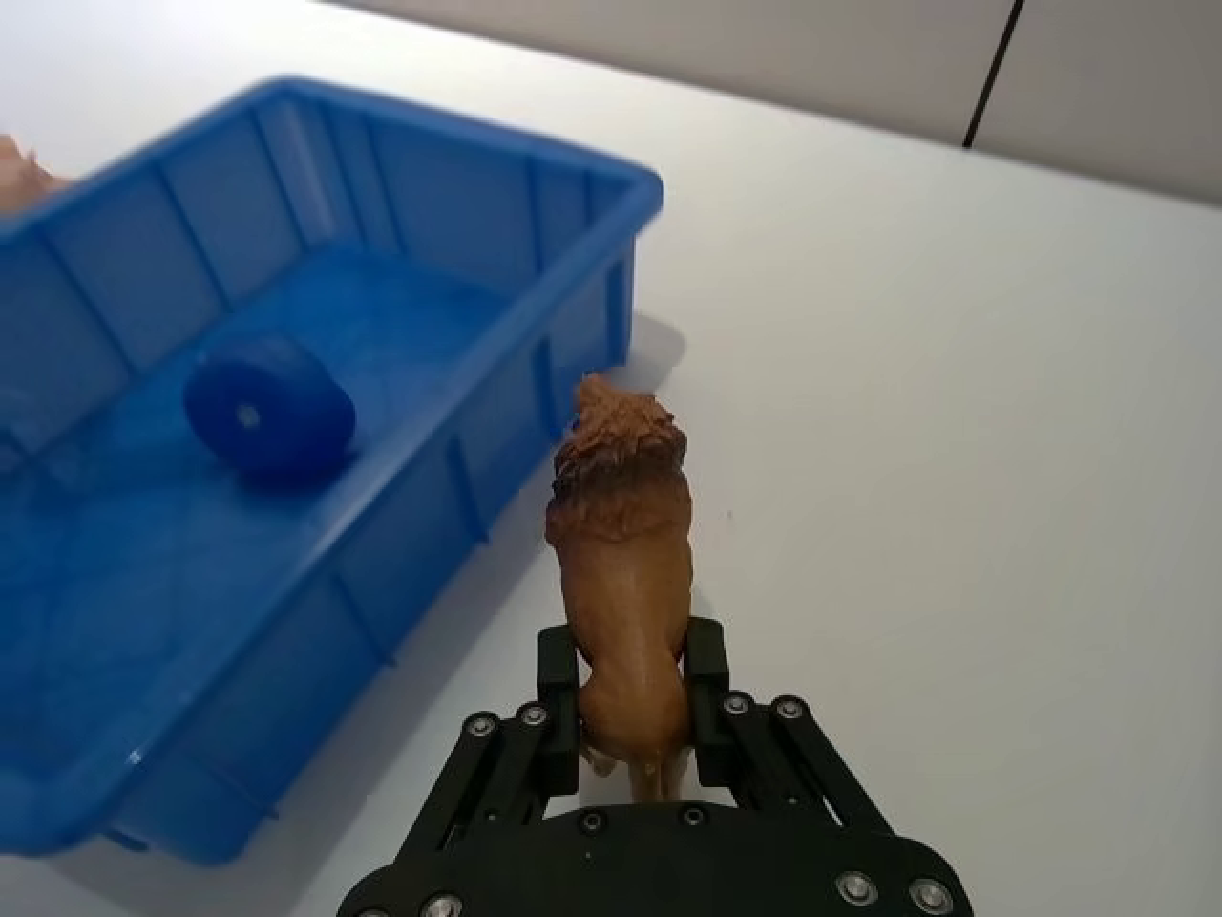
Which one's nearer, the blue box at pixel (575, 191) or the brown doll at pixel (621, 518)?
The brown doll sits closer.
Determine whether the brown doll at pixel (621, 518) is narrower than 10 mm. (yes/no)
no
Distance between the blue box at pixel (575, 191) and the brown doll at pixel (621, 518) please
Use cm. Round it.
Roughly 15 cm.
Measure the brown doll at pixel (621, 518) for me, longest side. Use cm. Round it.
Maybe 8 cm.
